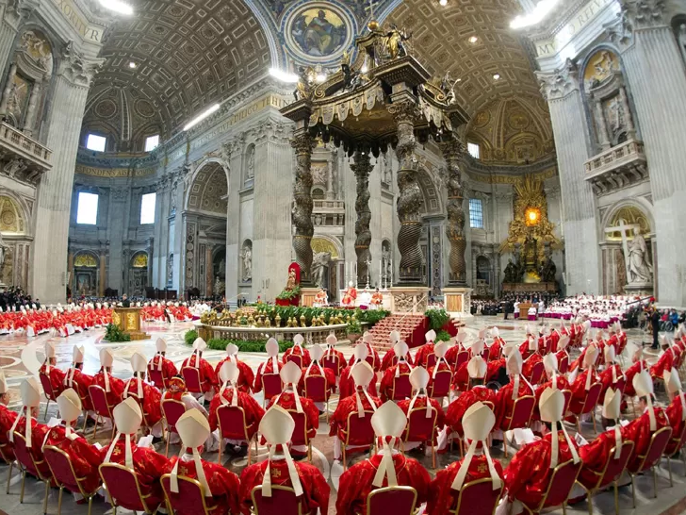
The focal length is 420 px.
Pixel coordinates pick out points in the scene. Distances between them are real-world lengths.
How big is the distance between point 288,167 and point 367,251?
12003 millimetres

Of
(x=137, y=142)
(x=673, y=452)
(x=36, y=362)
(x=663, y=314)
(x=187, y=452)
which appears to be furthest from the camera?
(x=137, y=142)

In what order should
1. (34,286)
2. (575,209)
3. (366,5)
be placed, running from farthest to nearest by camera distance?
(366,5) → (575,209) → (34,286)

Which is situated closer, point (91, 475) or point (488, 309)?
point (91, 475)

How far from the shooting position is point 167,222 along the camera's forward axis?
33.5 metres

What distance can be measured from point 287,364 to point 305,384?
1189 millimetres

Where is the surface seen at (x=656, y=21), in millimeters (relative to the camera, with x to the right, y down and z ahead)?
(12140, -9186, 17094)

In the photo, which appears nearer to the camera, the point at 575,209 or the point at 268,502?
the point at 268,502

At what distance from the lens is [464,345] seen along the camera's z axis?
23.0ft

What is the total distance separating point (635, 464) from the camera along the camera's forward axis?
3.27 meters

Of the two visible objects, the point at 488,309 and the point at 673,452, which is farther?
the point at 488,309

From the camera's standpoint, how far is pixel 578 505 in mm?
3257

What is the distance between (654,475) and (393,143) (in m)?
13.8

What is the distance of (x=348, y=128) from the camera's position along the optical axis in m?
15.0

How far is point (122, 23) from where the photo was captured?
84.9 ft

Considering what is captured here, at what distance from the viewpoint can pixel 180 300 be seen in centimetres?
2920

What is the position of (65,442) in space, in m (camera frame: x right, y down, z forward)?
(-1.89, 1.26, 2.79)

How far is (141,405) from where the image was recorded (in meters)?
4.19

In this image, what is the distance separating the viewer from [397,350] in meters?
5.59

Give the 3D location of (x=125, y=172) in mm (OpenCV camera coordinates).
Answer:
(-19548, -7661, 37122)

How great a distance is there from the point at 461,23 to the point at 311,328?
81.1 ft

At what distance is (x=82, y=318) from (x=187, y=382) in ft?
42.4

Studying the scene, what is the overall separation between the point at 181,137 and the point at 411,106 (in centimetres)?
2625
